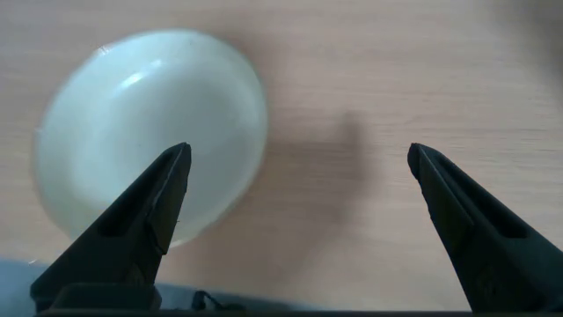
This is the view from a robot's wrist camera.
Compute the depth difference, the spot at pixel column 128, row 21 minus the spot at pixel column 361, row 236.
~7.1 centimetres
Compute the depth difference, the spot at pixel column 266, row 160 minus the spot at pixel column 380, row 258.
~2.7 centimetres
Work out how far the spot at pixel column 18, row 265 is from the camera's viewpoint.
~18.0 centimetres
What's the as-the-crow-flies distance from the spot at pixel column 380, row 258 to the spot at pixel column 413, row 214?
~3.1 centimetres
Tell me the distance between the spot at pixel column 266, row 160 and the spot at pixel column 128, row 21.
~16.8 centimetres
